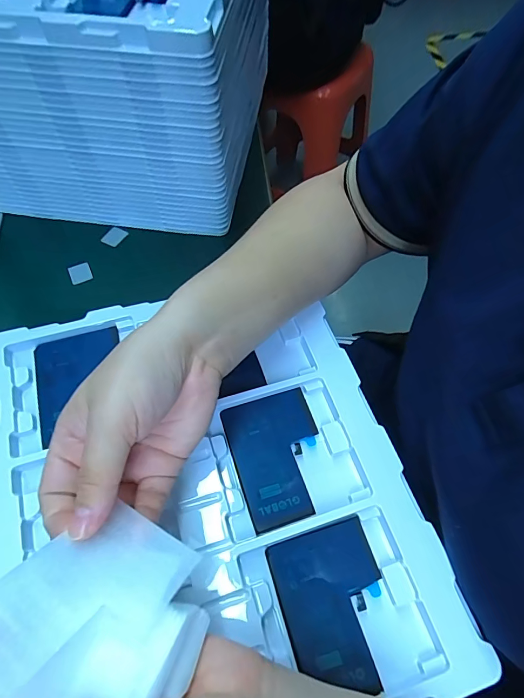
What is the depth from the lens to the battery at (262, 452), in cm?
28.3
